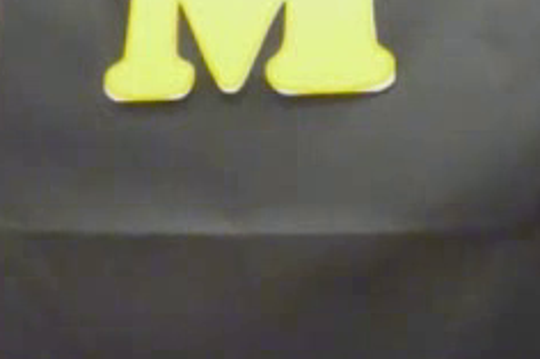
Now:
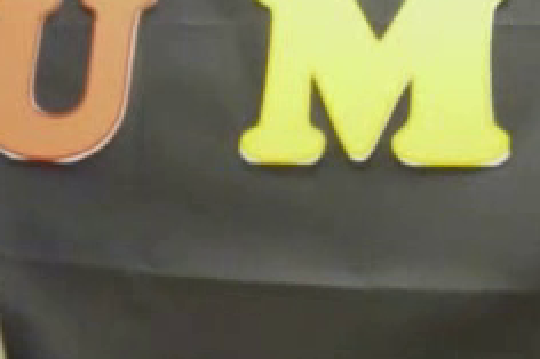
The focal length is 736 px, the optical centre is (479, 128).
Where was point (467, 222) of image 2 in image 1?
[352, 156]
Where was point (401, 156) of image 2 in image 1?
[276, 85]
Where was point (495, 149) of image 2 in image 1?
[379, 72]
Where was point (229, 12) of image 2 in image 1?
out of view
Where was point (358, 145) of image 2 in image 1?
[229, 75]
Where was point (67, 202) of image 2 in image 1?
out of view
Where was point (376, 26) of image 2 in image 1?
out of view
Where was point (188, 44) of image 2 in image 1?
out of view
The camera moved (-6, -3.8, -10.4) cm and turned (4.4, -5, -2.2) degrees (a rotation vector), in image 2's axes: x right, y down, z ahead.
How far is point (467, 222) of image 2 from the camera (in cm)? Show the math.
Match in image 1: (352, 156)
Lens distortion: too large to triangulate
Depth ≈ 91.2 cm
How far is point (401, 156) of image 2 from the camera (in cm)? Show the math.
Match in image 1: (276, 85)
Lens distortion: too large to triangulate
Depth ≈ 92.9 cm
